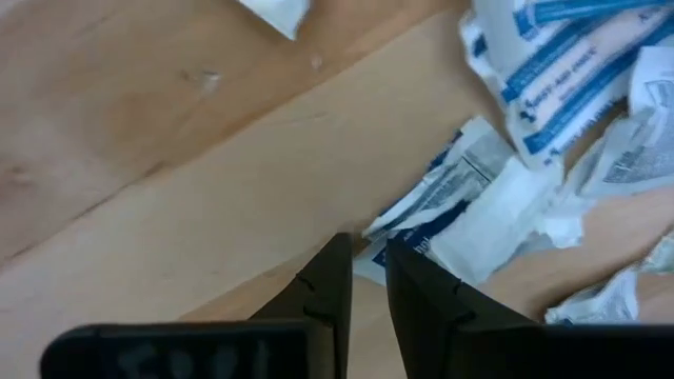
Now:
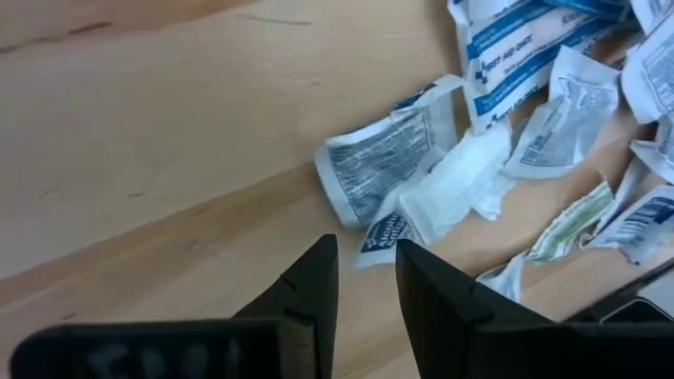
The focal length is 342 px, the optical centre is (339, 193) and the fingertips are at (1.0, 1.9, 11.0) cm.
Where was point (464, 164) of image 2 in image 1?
[505, 202]
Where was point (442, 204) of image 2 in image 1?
[482, 247]
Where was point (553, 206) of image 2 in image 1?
[670, 214]
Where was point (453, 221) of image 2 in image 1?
[497, 262]
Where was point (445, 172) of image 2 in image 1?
[484, 211]
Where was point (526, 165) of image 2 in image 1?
[613, 184]
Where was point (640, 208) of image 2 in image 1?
out of view
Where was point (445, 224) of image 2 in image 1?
[488, 266]
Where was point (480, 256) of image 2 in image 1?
[567, 276]
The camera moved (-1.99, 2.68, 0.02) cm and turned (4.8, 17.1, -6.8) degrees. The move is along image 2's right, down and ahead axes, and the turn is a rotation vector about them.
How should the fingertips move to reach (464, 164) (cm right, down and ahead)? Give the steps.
In image 1: (505, 202)
Lens distortion: small
With the camera's turn undone = (505, 202) rotated by (-4.8, -17.1, 6.8) degrees = (389, 241)
Parallax in y = 241 - 164 = 77 px
Pixels from centre = 241 - 193 = 48 px
Depth = (focal length · move down - pixels from centre · move ahead) / parallax = (342 · 2.68 - 48 · 0.02) / 77 = (916.56 - 0.96) / 77 = 915.6 / 77 = 11.9 cm
Right of the camera = (x - centre x) · depth / focal length = (464 - 339) · 11.9 / 342 = 4.3 cm
Down from the camera = (y - centre y) · depth / focal length = (164 - 193) · 11.9 / 342 = -1.0 cm
Offset = (right, down, depth) - fingertips = (4.3, -1.0, 11.9) - (1.0, 1.9, 11.0) = (3.3, -2.9, 0.9) cm
Between the fingers? no
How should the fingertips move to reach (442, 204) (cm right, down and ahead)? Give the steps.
In image 1: (482, 247)
Lens distortion: small
With the camera's turn undone = (482, 247) rotated by (-4.8, -17.1, 6.8) degrees = (366, 282)
Parallax in y = 282 - 204 = 78 px
Pixels from centre = 282 - 193 = 89 px
Depth = (focal length · move down - pixels from centre · move ahead) / parallax = (342 · 2.68 - 89 · 0.02) / 78 = (916.56 - 1.78) / 78 = 914.78 / 78 = 11.7 cm
Right of the camera = (x - centre x) · depth / focal length = (442 - 339) · 11.7 / 342 = 3.5 cm
Down from the camera = (y - centre y) · depth / focal length = (204 - 193) · 11.7 / 342 = 0.4 cm
Offset = (right, down, depth) - fingertips = (3.5, 0.4, 11.7) - (1.0, 1.9, 11.0) = (2.5, -1.5, 0.7) cm
Between the fingers? maybe
